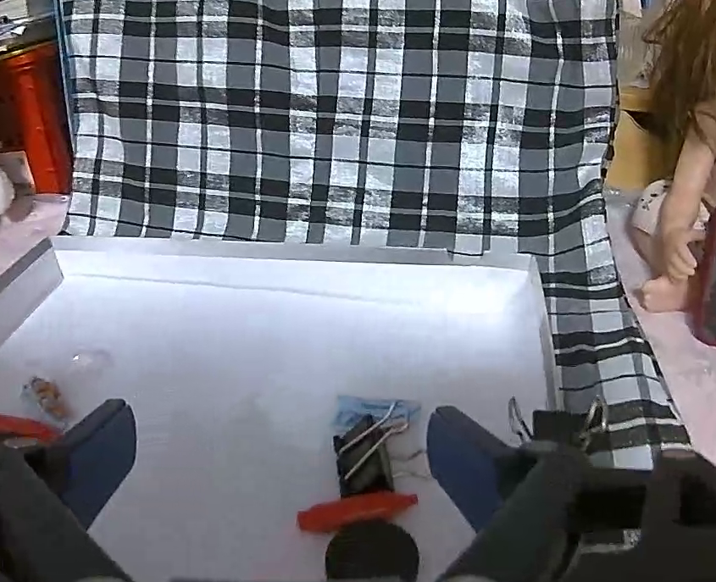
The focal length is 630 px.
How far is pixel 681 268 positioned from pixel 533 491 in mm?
283

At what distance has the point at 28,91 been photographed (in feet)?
1.507

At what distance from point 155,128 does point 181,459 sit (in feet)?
0.870

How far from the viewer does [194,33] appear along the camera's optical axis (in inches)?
15.76

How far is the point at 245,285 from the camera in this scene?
0.367 m

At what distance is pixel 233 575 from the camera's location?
211 mm

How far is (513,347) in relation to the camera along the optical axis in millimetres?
310

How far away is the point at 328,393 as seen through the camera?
0.292 meters

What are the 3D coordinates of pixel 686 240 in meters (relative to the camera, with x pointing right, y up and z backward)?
(0.185, 0.026, -0.320)

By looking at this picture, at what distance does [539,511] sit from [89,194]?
0.443m

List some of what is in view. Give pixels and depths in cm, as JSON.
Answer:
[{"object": "white tray", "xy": [541, 313], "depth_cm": 29.4}, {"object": "checked cloth", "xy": [601, 364], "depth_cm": 29.8}]

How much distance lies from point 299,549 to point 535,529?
0.169m

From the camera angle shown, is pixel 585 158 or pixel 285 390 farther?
pixel 585 158

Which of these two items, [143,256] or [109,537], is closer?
[109,537]

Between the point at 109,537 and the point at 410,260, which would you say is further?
the point at 410,260

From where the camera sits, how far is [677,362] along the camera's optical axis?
30.7cm

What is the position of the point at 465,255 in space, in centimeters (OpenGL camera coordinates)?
(5.9, 1.9, -34.1)

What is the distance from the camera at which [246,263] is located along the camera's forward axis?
0.362 m
